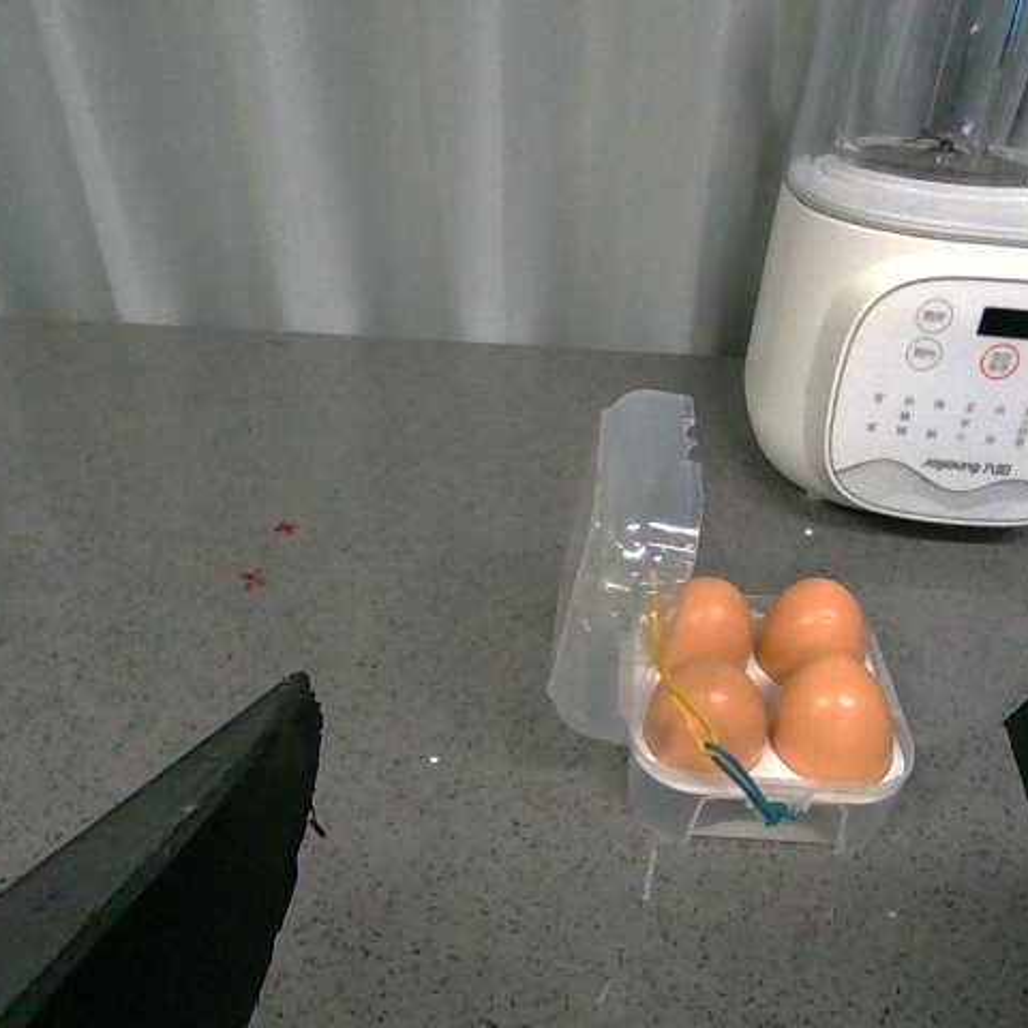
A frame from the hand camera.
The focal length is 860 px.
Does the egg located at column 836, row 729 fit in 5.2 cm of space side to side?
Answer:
Yes.
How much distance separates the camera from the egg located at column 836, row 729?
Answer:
About 283 mm from the camera.
